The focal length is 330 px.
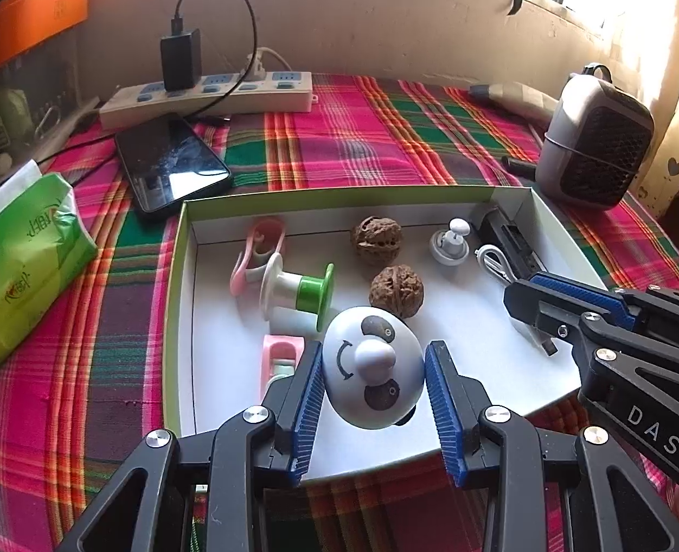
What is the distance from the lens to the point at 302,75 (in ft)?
1.123

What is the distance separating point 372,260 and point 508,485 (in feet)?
0.479

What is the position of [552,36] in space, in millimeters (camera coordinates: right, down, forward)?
(376, -440, 398)

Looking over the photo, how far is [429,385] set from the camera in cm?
10.7

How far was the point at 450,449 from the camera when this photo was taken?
0.074 m

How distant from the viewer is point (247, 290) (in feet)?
0.588

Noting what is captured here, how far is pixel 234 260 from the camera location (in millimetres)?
192

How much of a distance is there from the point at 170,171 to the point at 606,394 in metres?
0.292

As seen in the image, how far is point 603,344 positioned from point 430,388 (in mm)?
63

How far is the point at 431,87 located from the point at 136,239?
1.479 feet

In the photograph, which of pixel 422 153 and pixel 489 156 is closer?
pixel 422 153

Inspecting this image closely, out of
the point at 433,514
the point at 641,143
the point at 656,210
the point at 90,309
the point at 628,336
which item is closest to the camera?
the point at 628,336

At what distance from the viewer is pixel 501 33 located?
1.329 feet

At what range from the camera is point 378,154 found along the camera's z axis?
10.92 inches

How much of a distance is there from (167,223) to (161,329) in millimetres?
83

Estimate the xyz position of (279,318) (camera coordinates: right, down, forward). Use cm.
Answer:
(-3.1, 2.2, 17.1)

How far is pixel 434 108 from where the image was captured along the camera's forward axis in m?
0.383

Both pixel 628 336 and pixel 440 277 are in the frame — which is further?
pixel 440 277

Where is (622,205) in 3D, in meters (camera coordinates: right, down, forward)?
(0.363, -0.090, 0.311)

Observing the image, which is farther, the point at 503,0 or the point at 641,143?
the point at 503,0

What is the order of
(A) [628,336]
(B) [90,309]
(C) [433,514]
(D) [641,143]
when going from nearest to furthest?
1. (A) [628,336]
2. (C) [433,514]
3. (B) [90,309]
4. (D) [641,143]

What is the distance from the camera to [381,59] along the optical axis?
1.445ft

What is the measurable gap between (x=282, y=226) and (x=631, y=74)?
59.5 cm
